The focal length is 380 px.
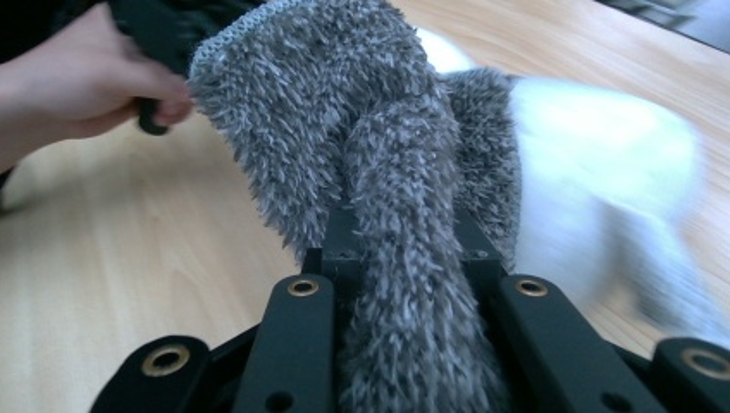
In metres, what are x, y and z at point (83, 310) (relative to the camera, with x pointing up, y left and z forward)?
(-0.074, 0.197, 0.261)

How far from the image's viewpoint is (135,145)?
1.163 feet

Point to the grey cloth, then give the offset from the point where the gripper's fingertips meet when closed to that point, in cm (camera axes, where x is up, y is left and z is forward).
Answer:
(345, 129), offset (2.7, 1.4, -1.4)

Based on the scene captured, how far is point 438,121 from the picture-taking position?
0.092m

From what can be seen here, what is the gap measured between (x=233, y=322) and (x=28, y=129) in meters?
0.168

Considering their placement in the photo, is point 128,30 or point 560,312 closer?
point 560,312

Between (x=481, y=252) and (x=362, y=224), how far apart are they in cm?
2.6

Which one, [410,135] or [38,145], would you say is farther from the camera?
[38,145]

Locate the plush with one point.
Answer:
(601, 147)

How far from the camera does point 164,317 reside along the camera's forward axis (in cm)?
25.0

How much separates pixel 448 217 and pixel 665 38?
0.395m

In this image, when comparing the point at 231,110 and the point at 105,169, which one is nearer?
the point at 231,110

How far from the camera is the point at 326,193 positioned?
9.9 centimetres

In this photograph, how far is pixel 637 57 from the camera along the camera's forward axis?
33.0cm

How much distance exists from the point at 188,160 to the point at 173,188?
31 mm

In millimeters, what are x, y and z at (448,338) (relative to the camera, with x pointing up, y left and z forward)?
(-22, -14, 63)

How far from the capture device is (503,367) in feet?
0.216

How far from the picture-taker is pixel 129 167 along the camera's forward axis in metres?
0.338

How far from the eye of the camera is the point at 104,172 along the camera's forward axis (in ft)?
1.112
